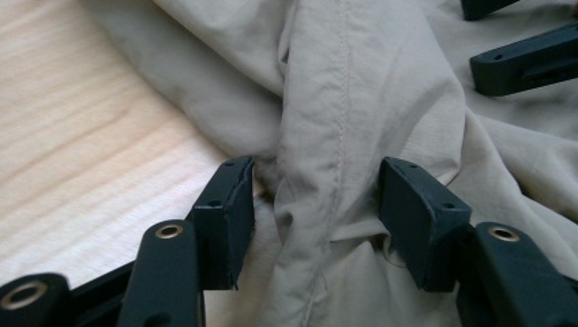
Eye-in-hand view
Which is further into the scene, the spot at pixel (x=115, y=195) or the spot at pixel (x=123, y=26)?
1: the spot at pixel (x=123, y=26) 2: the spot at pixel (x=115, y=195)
1
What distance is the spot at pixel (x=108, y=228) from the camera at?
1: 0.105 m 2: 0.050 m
1
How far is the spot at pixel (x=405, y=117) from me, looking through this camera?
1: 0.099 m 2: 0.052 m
1
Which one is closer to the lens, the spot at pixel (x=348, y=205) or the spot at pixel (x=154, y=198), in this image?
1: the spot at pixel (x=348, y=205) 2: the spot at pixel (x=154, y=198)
1
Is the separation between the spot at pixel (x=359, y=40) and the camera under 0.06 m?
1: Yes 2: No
2
